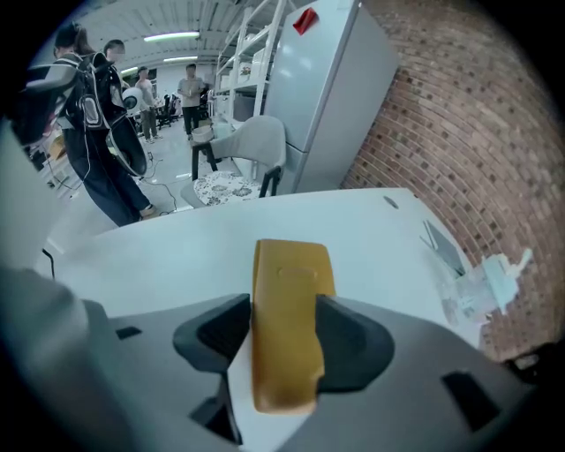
What's the depth to the spot at pixel (176,199)? (in cm)
Answer:
119.7cm
What's the depth to the spot at pixel (316,200)? (in cm)
Answer:
24.1cm
What's the depth to the spot at pixel (194,243)? (in cm)
Answer:
13.6cm
What's the depth to the spot at pixel (259,233)? (in cm)
Answer:
16.6cm
What's the depth to the spot at pixel (242,106)? (in cm)
Answer:
125.5cm
What's the depth to the spot at pixel (240,167)? (in cm)
Answer:
146.1cm
I want to know how far the spot at pixel (237,252) is from the camera. (in cm)
Answer:
14.3cm
Length of the straight line joining the spot at pixel (242,106) and the spot at pixel (237,252)? (in cm)
Answer:
193.1cm
